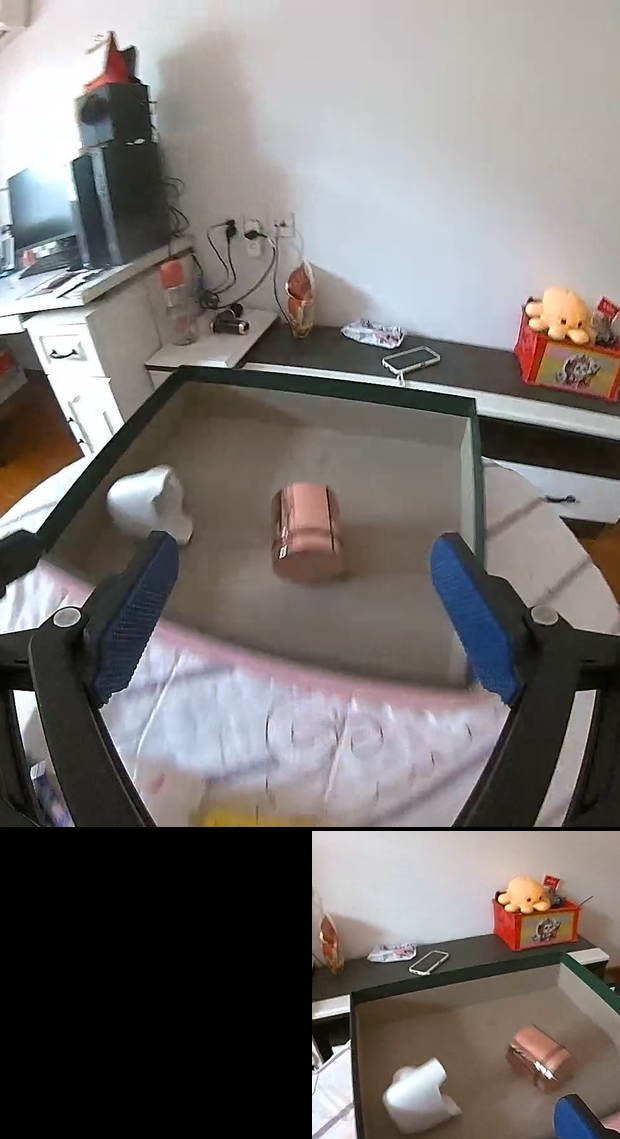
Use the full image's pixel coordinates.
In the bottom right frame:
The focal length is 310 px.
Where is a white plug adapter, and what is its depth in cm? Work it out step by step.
Position in the image: (419, 1098)
Edge pixels: (387, 1111), (442, 1088)
Span in the image = √((442 − 387)² + (1111 − 1088)²) = 60 px
Physical span ≈ 4.6 cm
Distance = focal length × physical span ÷ span in the image = 310 × 4.6 ÷ 60 = 23.8 cm
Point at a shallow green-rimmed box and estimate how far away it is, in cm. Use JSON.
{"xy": [355, 1069], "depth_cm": 25.9}
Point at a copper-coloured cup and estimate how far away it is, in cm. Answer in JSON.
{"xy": [541, 1060], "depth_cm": 25.2}
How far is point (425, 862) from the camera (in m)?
1.118
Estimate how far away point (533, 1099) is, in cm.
26.3
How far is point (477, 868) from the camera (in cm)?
116.7
